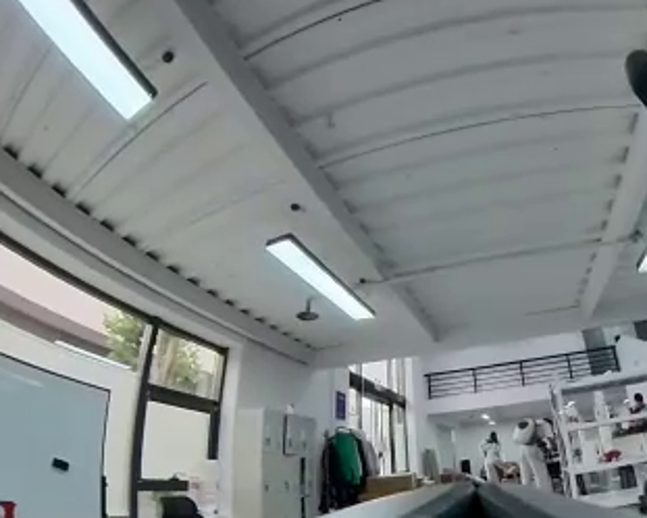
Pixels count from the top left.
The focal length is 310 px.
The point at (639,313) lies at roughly 2.32 metres from the camera.
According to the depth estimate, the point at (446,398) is 4.84 metres from the camera.
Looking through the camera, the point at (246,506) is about 2.69 metres away.
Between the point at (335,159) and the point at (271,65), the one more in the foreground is the point at (271,65).
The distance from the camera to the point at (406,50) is 1.36 metres.
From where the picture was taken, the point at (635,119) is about 1.16 metres away.
